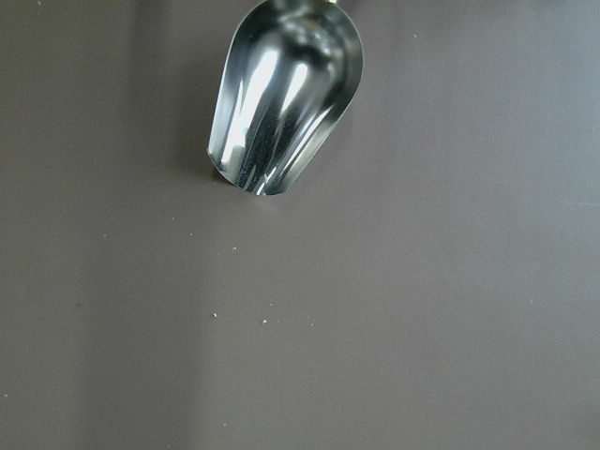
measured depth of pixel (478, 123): 14.1 inches
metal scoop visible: yes
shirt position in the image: no shirt in view
